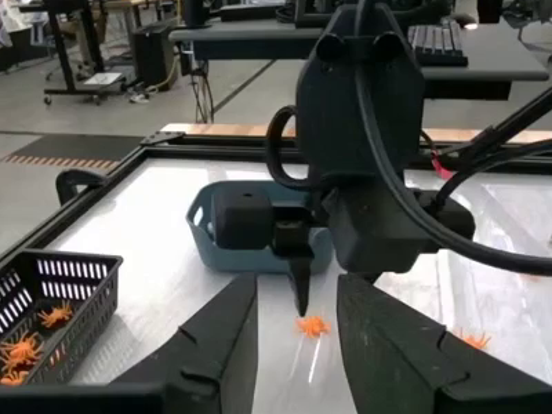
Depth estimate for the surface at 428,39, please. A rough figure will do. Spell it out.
one thousand thirty millimetres
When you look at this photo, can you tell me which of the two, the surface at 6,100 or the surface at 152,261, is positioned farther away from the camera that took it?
the surface at 6,100
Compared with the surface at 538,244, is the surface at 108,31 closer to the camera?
no
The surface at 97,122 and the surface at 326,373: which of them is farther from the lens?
the surface at 97,122
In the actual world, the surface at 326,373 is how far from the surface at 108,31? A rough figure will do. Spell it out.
five thousand five hundred ninety-seven millimetres
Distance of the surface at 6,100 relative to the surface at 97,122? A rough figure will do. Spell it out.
one thousand five hundred thirty-one millimetres
